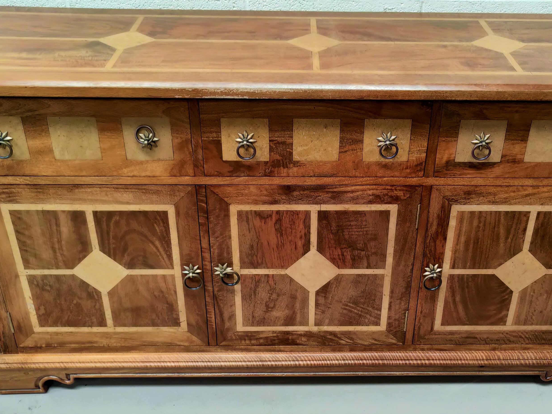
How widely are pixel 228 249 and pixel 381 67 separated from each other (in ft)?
2.00

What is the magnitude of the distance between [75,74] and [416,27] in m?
0.94

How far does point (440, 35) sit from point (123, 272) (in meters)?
1.08

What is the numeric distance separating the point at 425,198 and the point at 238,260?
519 millimetres

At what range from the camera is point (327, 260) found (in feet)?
5.54

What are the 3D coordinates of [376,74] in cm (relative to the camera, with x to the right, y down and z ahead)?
(23, -31, 145)

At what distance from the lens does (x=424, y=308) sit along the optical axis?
1.76 m

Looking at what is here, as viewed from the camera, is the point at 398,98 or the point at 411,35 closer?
the point at 398,98

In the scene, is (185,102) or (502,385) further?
(502,385)

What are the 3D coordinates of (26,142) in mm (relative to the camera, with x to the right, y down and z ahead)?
(-582, -151, 1515)

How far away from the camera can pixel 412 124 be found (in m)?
1.46

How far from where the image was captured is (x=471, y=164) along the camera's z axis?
151 centimetres

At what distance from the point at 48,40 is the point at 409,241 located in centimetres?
107

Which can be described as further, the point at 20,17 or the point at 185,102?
the point at 20,17

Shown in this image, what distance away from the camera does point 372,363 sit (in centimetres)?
185

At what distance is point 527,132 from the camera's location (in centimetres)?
146

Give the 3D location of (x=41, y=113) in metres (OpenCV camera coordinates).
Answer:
(-0.54, -0.21, 1.48)

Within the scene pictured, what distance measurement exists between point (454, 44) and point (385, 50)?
198 millimetres

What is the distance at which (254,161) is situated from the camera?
153 centimetres

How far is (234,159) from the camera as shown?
1524 millimetres

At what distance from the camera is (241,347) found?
6.12ft
